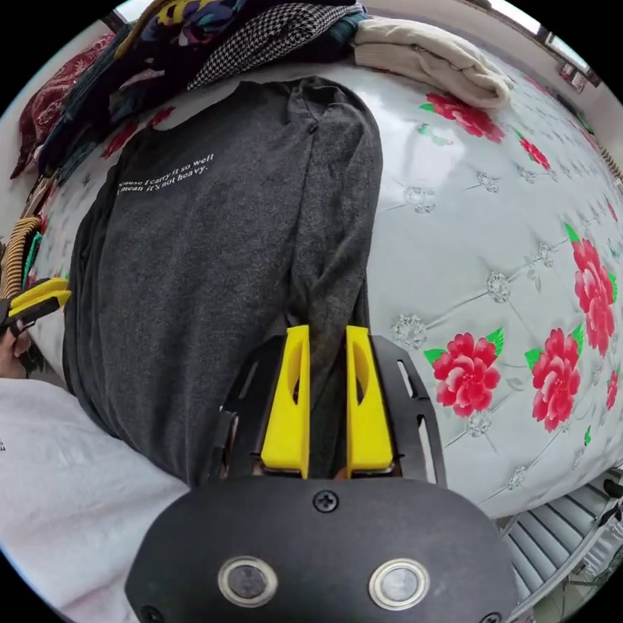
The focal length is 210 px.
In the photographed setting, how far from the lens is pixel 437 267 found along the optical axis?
0.664 ft

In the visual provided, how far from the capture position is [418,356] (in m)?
0.192

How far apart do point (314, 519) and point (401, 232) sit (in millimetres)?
240

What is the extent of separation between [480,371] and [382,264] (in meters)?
0.160

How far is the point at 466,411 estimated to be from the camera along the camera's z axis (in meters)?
0.177

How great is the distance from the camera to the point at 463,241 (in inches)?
7.98

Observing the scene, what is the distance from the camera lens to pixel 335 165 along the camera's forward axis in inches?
8.01

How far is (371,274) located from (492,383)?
186 millimetres

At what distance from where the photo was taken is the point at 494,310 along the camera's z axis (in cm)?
18.9

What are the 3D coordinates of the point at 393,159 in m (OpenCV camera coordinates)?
(0.102, -0.197, 0.226)

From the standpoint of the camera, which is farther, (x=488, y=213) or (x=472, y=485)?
(x=488, y=213)

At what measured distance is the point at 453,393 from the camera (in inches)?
7.17

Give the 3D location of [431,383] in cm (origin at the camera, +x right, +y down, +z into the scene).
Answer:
(12.3, 7.0, 18.7)

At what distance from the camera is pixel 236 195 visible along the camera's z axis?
8.36 inches

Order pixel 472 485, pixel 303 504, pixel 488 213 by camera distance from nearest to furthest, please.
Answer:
pixel 303 504, pixel 472 485, pixel 488 213

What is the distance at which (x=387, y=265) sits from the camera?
205mm

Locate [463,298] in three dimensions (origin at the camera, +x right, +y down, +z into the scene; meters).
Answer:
(0.163, -0.018, 0.195)

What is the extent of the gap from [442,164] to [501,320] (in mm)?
216

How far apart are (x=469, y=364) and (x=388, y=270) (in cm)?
13.3

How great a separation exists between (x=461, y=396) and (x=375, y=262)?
0.555ft

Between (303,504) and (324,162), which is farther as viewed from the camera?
(324,162)

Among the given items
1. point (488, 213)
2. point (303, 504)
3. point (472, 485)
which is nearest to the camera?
point (303, 504)

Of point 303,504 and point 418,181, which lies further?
point 418,181
